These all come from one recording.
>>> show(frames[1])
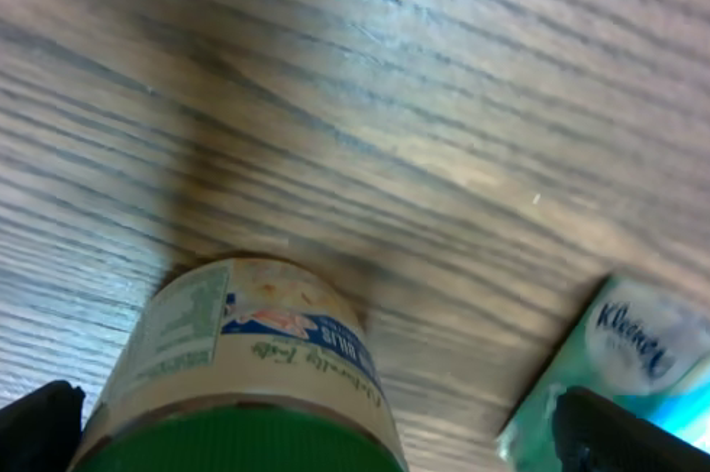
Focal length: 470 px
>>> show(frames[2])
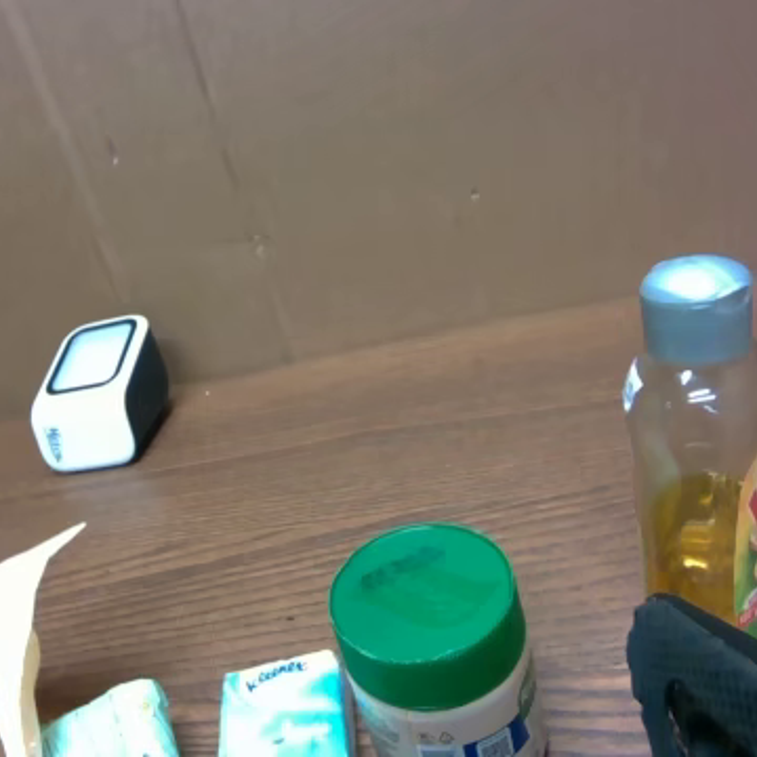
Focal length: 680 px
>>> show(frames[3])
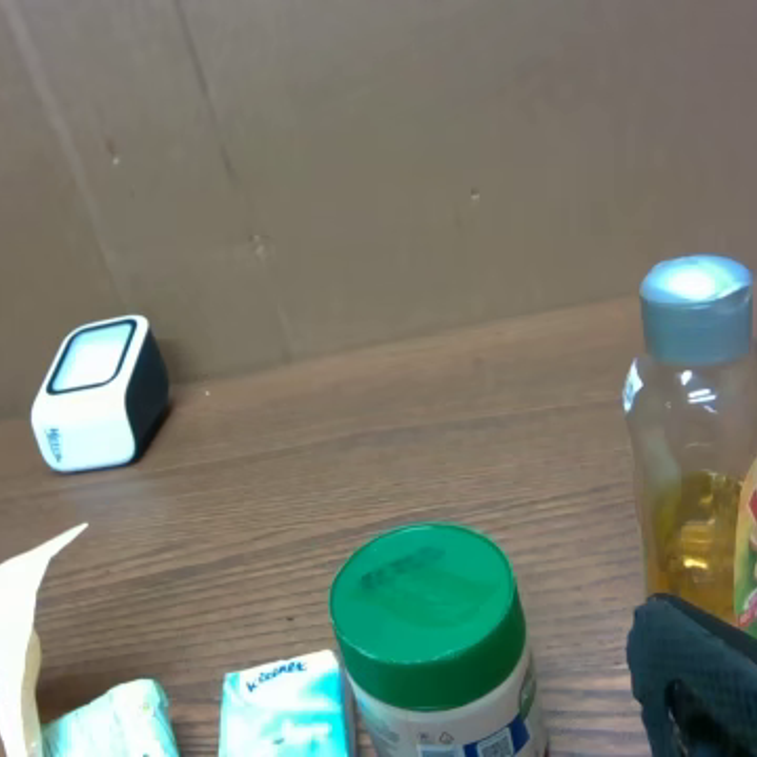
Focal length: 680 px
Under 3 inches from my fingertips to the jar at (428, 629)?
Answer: no
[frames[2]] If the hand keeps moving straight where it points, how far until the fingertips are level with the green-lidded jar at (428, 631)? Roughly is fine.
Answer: 4 inches
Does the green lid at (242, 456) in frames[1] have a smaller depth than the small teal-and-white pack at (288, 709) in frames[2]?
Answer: yes
